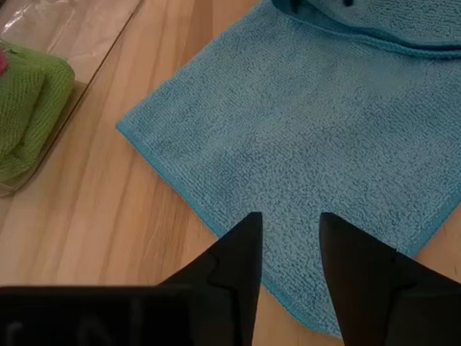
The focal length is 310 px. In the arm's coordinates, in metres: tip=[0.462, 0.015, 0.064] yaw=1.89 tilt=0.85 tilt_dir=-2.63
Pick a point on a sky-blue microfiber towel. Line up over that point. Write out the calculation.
Sky-blue microfiber towel: at (344, 125)
Spot straight below the gripper: (314, 265)
Offset right in the picture ≈ 0.025 m
Offset up in the picture ≈ 0.082 m
Picture right, in the arm's axes = (cos(yaw), sin(yaw)) = (cos(1.89), sin(1.89)) = (-0.314, 0.949)
Picture up, in the arm's axes = (-sin(yaw), cos(yaw)) = (-0.949, -0.314)
Move = offset right × picture right + offset up × picture up = 0.025 × (-0.314, 0.949) + 0.082 × (-0.949, -0.314) = (-0.086, -0.002) m
New position = tip + move = (0.462, 0.015) + (-0.086, -0.002) = (0.376, 0.013) m
Distance to move = √((-0.086)² + (-0.002)²) = 0.086 m
Lined up already (within 0.02 m)? 0.086 ≥ 0.02, so no
